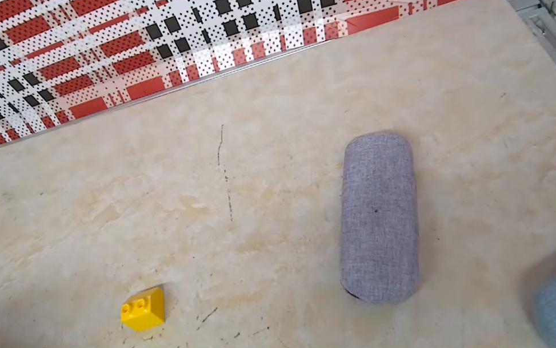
**Which has the larger distance to the camera, the spot at pixel (60, 50) or the spot at pixel (346, 274)?**
The spot at pixel (60, 50)

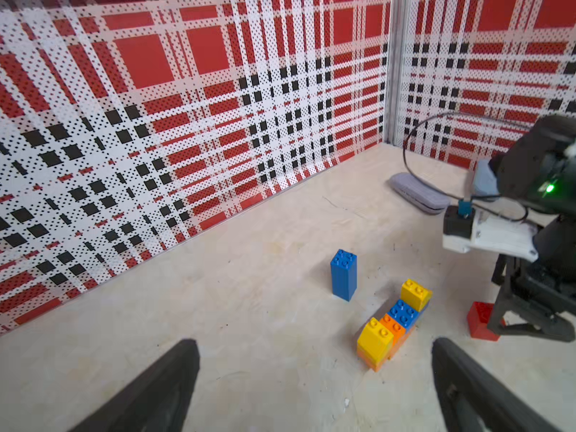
**Which has the larger distance to the camera, the spot at pixel (136, 416) or the spot at pixel (223, 273)?**
The spot at pixel (223, 273)

